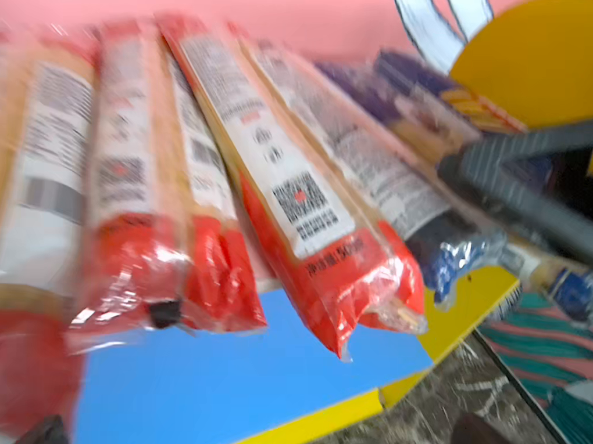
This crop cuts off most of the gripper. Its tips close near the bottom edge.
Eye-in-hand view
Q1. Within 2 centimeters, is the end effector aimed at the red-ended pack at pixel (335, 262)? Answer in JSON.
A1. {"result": false}

